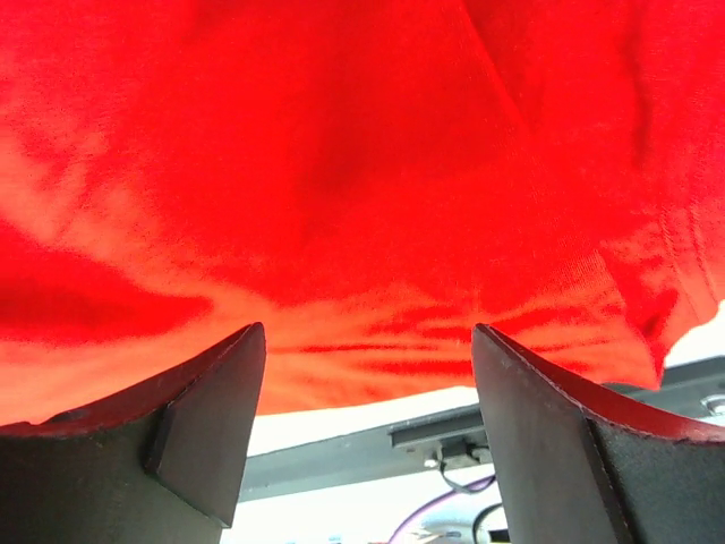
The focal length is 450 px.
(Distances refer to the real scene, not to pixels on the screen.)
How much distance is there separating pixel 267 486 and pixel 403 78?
15.61 inches

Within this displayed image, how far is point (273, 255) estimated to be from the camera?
151mm

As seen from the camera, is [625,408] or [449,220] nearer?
[625,408]

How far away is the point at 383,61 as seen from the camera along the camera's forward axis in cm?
9.7

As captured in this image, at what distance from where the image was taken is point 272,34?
0.09 meters

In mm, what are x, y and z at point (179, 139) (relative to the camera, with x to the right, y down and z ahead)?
(-49, -36, 114)

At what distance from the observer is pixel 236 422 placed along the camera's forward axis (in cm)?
11.6

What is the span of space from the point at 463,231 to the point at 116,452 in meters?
0.12

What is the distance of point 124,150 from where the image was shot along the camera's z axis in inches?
4.56

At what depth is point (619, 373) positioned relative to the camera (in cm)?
22.6

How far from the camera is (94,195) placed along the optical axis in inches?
5.04

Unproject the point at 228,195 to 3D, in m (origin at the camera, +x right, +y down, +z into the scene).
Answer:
(-0.042, -0.024, 0.130)

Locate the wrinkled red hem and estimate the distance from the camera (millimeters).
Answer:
[339, 149], 117 millimeters

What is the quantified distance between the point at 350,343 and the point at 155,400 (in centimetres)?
12.1

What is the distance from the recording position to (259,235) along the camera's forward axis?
144 millimetres

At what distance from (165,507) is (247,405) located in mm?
49

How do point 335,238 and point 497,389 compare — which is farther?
point 335,238

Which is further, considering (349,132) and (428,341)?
(428,341)
